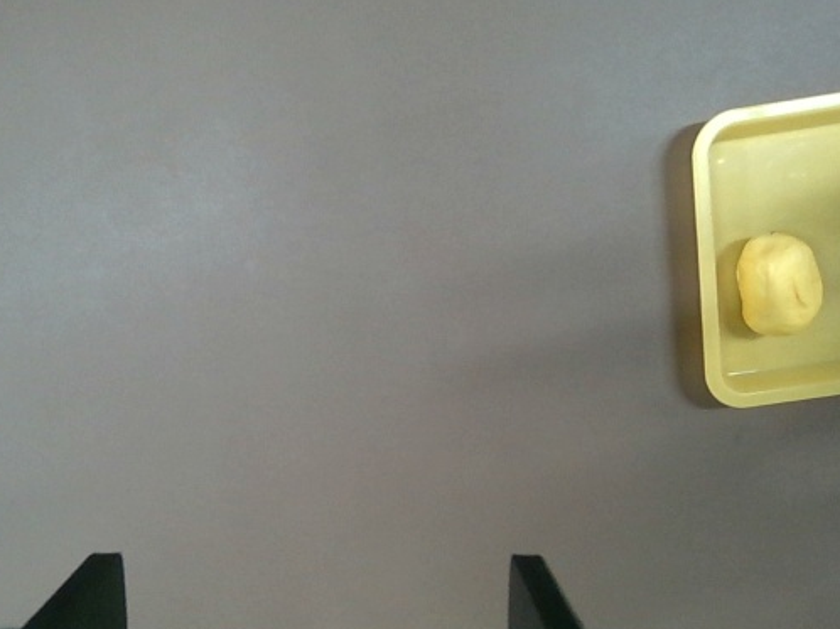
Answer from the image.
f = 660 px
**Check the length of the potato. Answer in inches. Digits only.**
3.5

